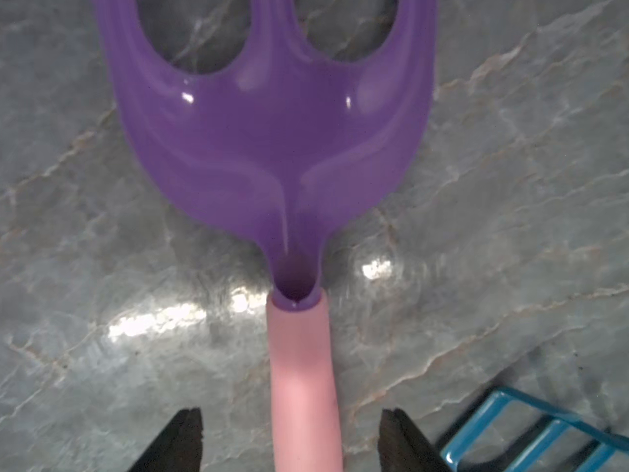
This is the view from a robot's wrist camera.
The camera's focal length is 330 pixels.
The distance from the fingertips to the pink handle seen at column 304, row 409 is 0.7 centimetres.
